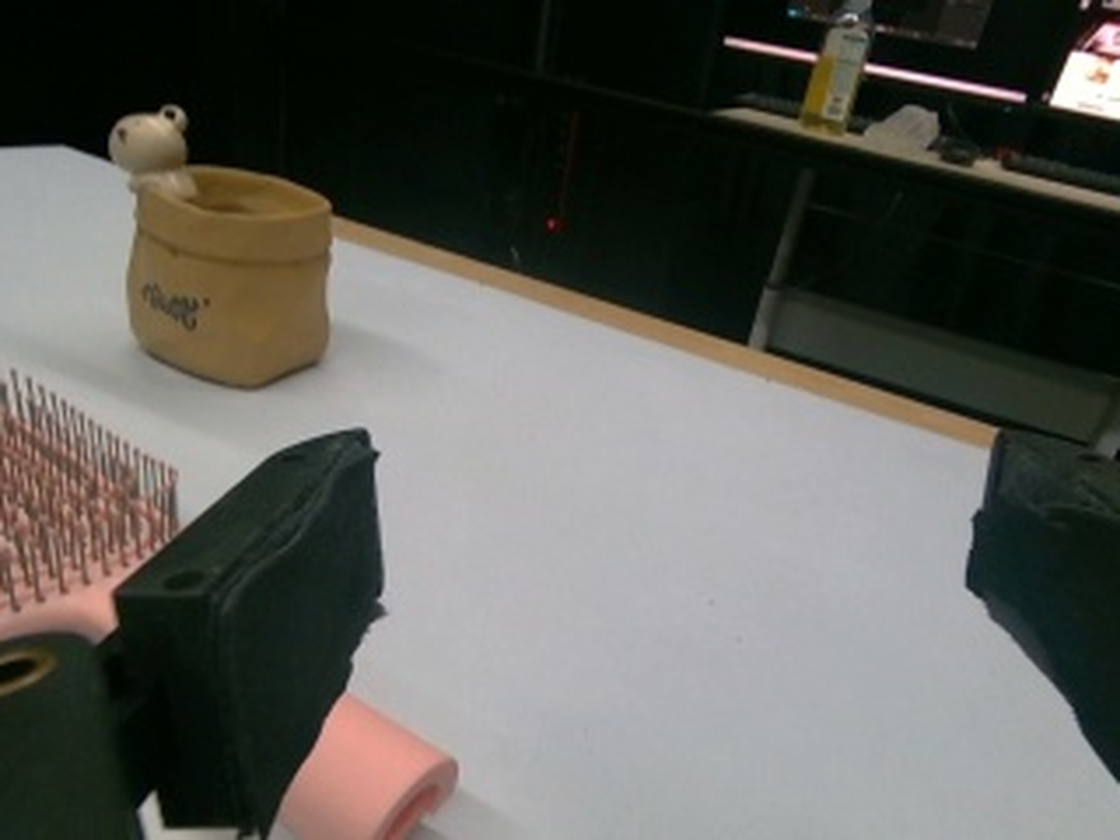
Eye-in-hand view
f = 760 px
Q1. In a swap of the pink hairbrush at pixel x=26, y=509 and the bottle at pixel x=834, y=78, is the pink hairbrush's trip across the image toward the left or right?
[A] right
[B] left
A1. [A] right

Q2. After the bottle at pixel x=834, y=78 and the pink hairbrush trade places, the bottle at pixel x=834, y=78 ends up on which side of where it started in the image, right or left?
[A] left
[B] right
A2. [A] left

Q3. If you cropped rows off the bottom of the photo one at a time, which of the bottle at pixel x=834, y=78 or the pink hairbrush would disappear first?
[A] the bottle
[B] the pink hairbrush
A3. [B] the pink hairbrush

